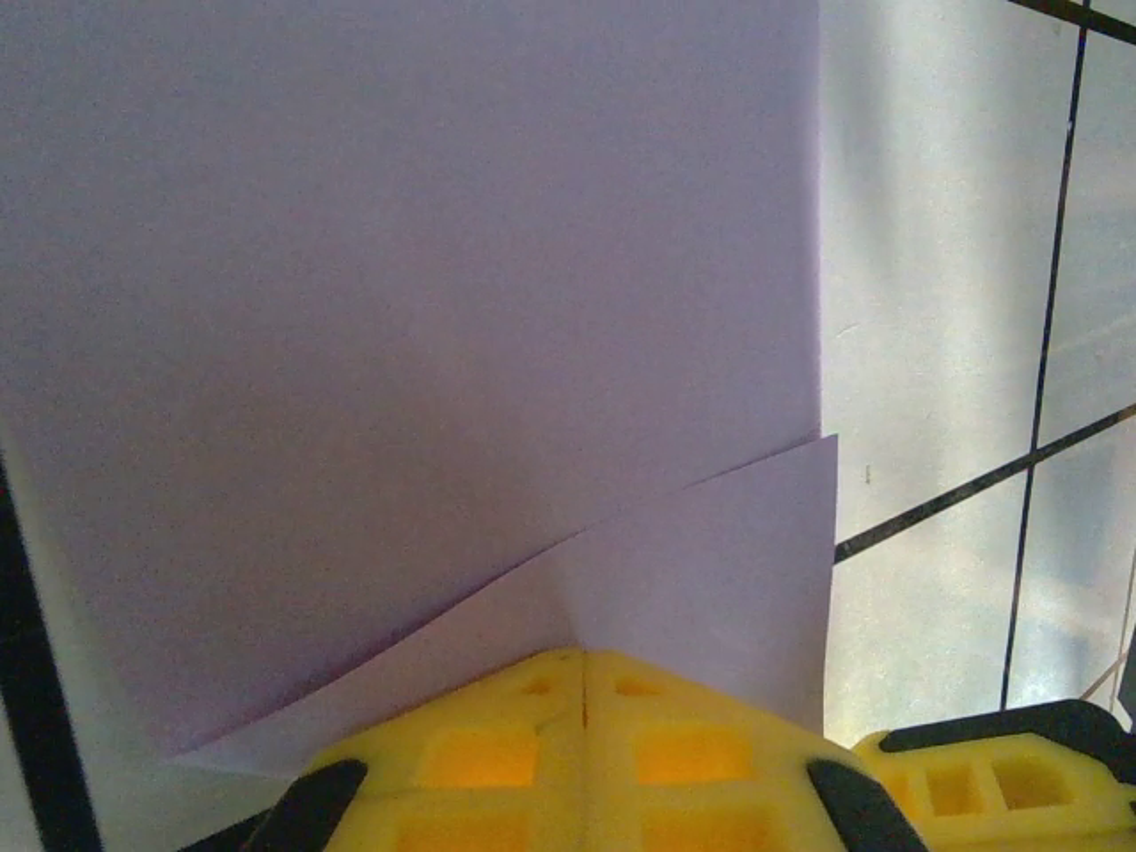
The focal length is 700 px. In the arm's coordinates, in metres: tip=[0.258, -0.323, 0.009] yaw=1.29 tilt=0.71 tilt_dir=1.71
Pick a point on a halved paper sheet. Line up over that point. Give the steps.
Halved paper sheet: pixel (703, 581)
Where the gripper would land: (568, 681)
Gap right in the image ≈ 0.026 m
Gap up in the image ≈ 0.007 m
Image right, in the arm's axes = (cos(yaw), sin(yaw)) = (cos(1.29), sin(1.29)) = (0.277, 0.961)
Image up, in the arm's axes = (-sin(yaw), cos(yaw)) = (-0.961, 0.277)
Move = gap right · image right + gap up · image up = 0.026 · (0.277, 0.961) + 0.007 · (-0.961, 0.277) = (0.000, 0.027) m
Target = tip + move = (0.258, -0.323) + (0.000, 0.027) = (0.258, -0.296) m
Length of the move = √(0.000² + 0.027²) = 0.027 m
Already lined up (within 0.02 m)? 0.027 ≥ 0.02, so no
